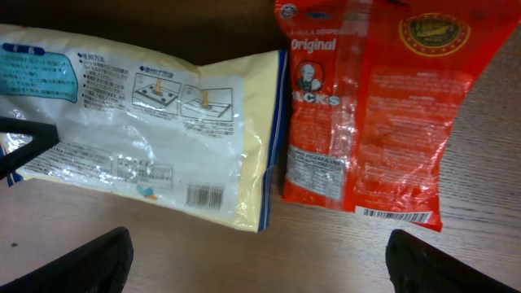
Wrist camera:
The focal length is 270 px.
[request] If the gripper moved sideways into the packet seen at (x=168, y=123), which side of the gripper, left or right, would trail behind the contact, as the camera sees it?
[reply] Right.
[request] Would tapping the packet seen at (x=168, y=123) from the left move it closer to the middle of the image?
[reply] Yes.
